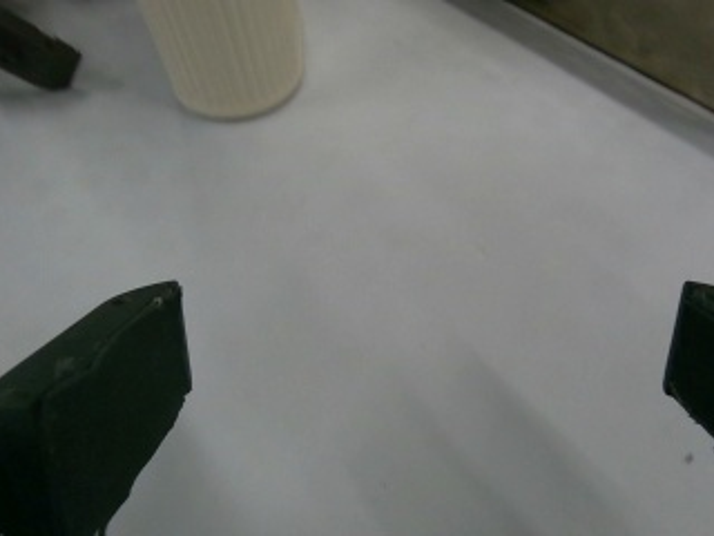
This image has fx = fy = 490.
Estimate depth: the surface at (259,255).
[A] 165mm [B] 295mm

A

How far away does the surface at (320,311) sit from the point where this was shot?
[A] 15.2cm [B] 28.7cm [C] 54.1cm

A

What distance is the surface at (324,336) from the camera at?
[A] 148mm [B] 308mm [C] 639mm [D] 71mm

A

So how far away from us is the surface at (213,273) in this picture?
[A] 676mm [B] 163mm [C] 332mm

B

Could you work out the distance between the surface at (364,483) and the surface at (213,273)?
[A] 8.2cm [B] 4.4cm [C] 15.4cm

A

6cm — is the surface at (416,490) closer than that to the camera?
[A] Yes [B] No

B

